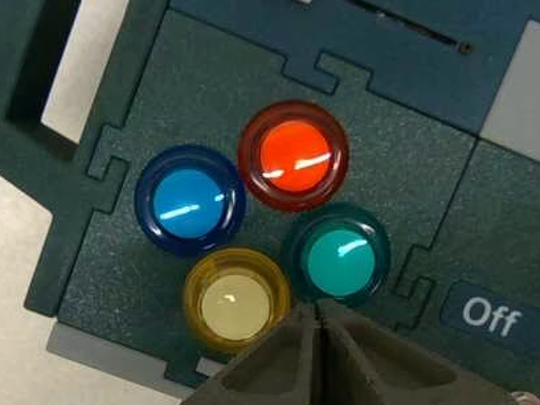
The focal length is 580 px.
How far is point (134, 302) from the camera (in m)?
0.176
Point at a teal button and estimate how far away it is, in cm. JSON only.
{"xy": [340, 254], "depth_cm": 16.8}
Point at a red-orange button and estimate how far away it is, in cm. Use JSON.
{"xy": [294, 156], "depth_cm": 16.4}
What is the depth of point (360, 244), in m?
0.168
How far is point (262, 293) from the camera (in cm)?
16.9
